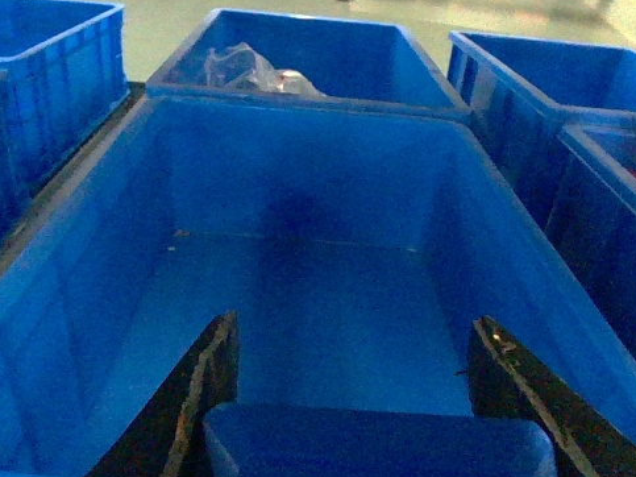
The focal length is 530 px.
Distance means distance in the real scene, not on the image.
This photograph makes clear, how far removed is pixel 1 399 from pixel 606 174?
1.592 feet

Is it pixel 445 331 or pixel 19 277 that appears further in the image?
pixel 445 331

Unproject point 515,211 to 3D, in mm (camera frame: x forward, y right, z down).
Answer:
(389, 144, -20)

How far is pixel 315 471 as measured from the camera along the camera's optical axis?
62 mm

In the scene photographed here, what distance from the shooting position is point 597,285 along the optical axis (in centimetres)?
49.8

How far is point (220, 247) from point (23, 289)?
322 mm

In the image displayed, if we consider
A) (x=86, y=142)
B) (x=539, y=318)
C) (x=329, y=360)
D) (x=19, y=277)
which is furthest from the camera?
(x=86, y=142)

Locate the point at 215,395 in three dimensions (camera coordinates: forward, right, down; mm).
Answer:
(76, -15, 23)

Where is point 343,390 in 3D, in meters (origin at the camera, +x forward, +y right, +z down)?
(0.449, 0.021, 0.128)

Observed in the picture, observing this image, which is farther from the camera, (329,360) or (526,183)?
(526,183)

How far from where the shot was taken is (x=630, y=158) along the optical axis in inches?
22.88

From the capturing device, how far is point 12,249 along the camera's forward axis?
1.825ft

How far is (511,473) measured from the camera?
6.7 centimetres

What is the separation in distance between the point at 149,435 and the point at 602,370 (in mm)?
262

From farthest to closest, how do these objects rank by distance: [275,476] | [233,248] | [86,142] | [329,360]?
[86,142]
[233,248]
[329,360]
[275,476]

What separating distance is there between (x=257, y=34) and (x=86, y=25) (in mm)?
299

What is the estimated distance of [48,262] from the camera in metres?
0.29

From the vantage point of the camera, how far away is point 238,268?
1.844ft

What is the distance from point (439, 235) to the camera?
55.7 centimetres

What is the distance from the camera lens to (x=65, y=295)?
319 mm

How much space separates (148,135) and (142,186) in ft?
0.16

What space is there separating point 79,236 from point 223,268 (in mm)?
233

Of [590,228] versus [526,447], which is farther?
[590,228]
